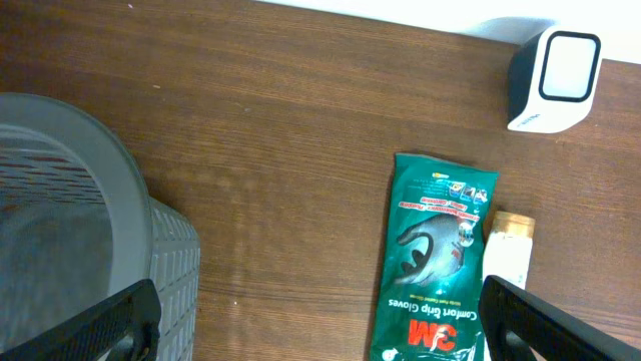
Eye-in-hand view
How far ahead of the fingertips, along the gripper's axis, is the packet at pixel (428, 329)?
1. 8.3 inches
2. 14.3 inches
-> 1. 8.3 inches
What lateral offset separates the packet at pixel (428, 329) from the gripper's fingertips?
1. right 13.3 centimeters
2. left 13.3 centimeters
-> 1. right 13.3 centimeters
